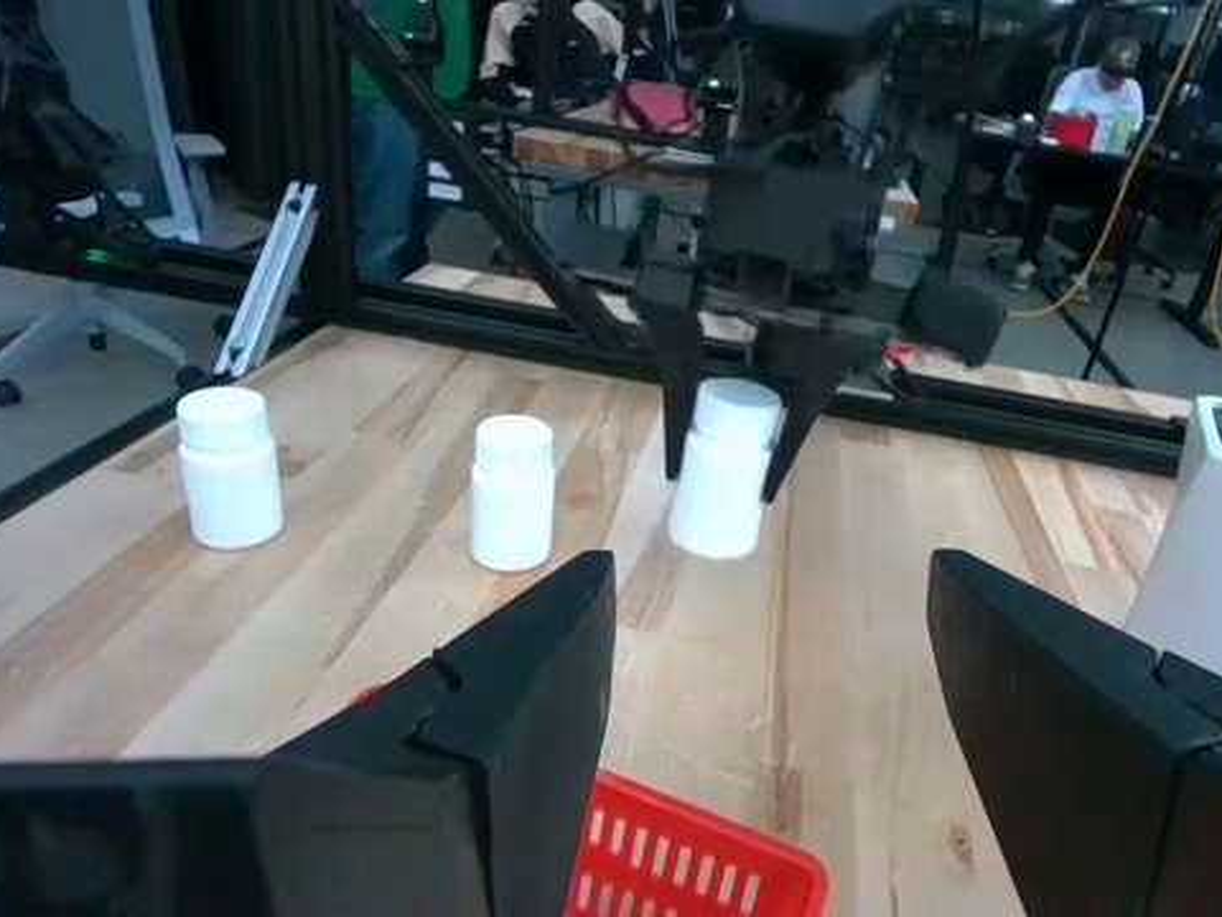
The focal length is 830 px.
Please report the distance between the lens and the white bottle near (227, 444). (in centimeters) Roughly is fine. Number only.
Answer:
38
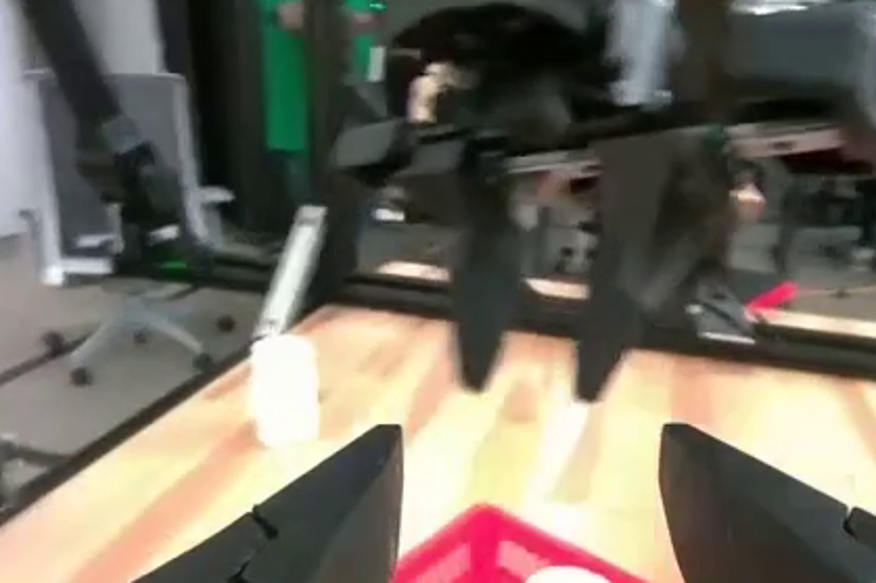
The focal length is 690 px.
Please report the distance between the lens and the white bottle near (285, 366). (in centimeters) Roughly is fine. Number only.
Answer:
45
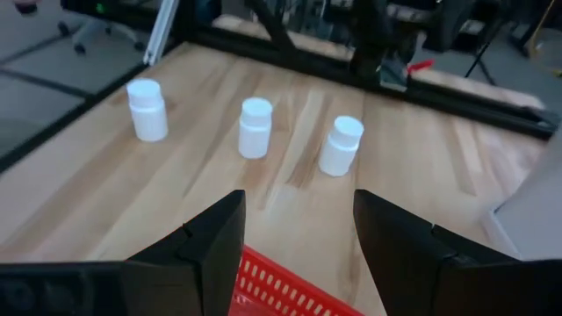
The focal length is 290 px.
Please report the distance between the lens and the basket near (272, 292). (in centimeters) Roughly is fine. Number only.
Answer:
23
